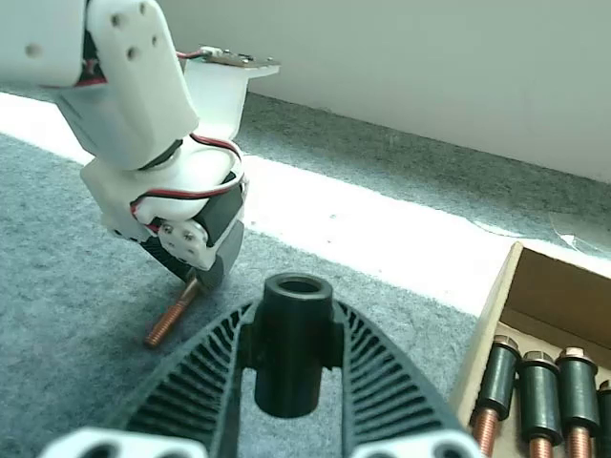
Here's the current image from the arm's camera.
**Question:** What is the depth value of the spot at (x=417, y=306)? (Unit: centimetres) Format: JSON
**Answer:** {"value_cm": 27.7}

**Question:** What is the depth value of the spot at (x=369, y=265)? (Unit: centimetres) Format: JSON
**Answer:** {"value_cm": 30.2}

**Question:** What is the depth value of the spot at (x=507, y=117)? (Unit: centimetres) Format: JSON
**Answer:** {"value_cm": 42.0}

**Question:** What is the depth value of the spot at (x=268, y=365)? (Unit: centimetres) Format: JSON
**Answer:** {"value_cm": 12.3}

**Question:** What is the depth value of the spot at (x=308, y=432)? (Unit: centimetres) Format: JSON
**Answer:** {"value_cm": 20.9}

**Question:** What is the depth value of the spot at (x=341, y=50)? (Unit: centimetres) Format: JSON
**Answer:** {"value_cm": 44.6}

